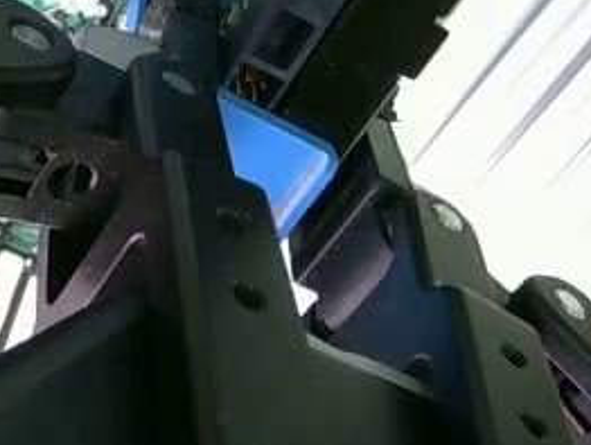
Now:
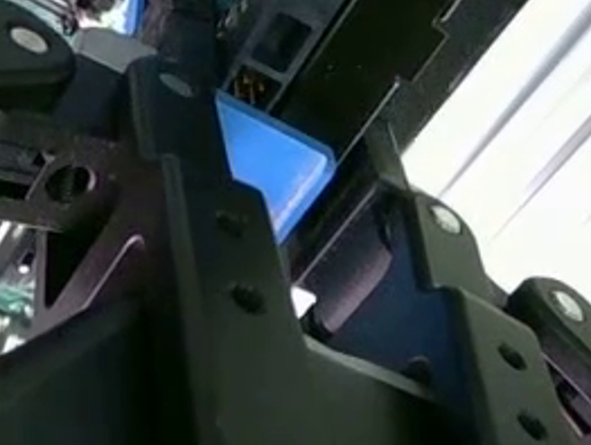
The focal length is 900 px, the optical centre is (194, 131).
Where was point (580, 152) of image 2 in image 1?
[556, 103]
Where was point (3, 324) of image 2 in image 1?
[25, 265]
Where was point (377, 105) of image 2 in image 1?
moved
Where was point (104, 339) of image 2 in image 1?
on the gripper
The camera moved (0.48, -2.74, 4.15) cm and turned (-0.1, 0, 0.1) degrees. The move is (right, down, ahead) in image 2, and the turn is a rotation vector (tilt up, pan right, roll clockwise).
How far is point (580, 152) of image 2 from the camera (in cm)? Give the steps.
Same point in image 1: (556, 103)
Lens distortion: small
Without the rotation = (556, 103) rotated by (0.1, 0, -0.1) degrees = (556, 101)
Disparity in y = 101 - 152 = -51 px
Pixels from centre = 101 - 131 = -30 px
Depth = (focal length * move down - pixels from centre * move ahead) / disparity = (900 * (-2.74) - (-30) * 4.15) / (-51) = (-2466 - (-124.5)) / (-51) = -2341.5 / (-51) = 45.9 cm
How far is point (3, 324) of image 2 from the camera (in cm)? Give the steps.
Same point in image 1: (25, 265)
Lens distortion: small
Without the rotation = (25, 265) rotated by (0.1, 0, -0.1) degrees = (25, 264)
Disparity in y = 264 - 324 = -60 px
Pixels from centre = 264 - 131 = 133 px
Depth = (focal length * move down - pixels from centre * move ahead) / disparity = (900 * (-2.74) - 133 * 4.15) / (-60) = (-2466 - 551.95) / (-60) = -3017.95 / (-60) = 50.3 cm
